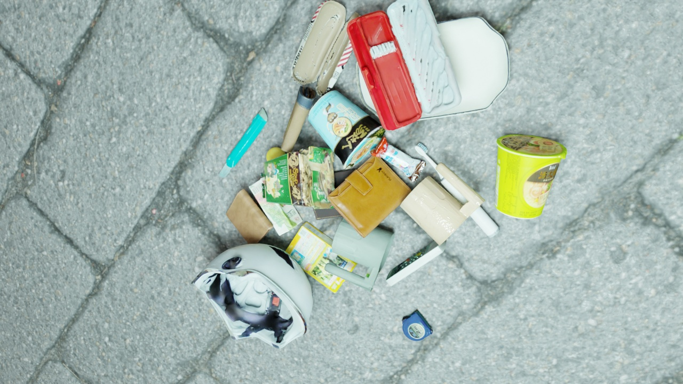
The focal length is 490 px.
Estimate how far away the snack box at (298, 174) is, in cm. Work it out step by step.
Edge pixels: (263, 177), (334, 177)
Actual size ~ 13.7 cm
Apparent size = 334 - 263 = 71 px
Depth = focal length * actual size / apparent size = 490 * 13.7 / 71 = 94.5 cm
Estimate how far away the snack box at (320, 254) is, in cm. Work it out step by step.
Edge pixels: (291, 241), (344, 281)
Actual size ~ 14.0 cm
Apparent size = sqrt((344 - 291)**2 + (281 - 241)**2) = 66 px
Depth = focal length * actual size / apparent size = 490 * 14.0 / 66 = 103.9 cm
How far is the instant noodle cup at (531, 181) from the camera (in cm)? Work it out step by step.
Edge pixels: (531, 135), (531, 218)
Actual size ~ 14.3 cm
Apparent size = 218 - 135 = 83 px
Depth = focal length * actual size / apparent size = 490 * 14.3 / 83 = 84.4 cm
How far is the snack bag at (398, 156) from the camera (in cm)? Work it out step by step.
Edge pixels: (377, 144), (420, 173)
Actual size ~ 9.8 cm
Apparent size = sqrt((420 - 377)**2 + (173 - 144)**2) = 52 px
Depth = focal length * actual size / apparent size = 490 * 9.8 / 52 = 92.3 cm
